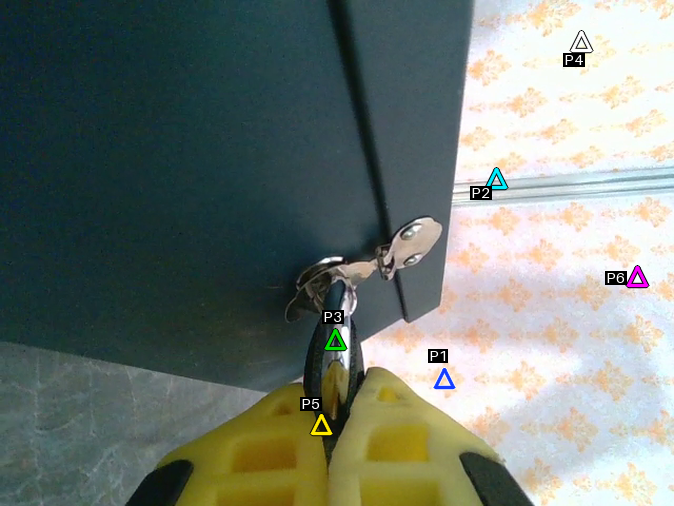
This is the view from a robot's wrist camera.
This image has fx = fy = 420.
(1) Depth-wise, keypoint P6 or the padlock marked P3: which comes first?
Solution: the padlock marked P3
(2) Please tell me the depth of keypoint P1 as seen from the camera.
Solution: approx. 0.682 m
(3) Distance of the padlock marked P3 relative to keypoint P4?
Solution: approx. 0.587 m
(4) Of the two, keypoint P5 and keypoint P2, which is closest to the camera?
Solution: keypoint P5
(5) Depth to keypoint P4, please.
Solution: approx. 0.504 m
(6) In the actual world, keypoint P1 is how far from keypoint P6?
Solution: approx. 0.363 m
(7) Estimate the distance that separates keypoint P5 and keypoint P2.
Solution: approx. 0.776 m
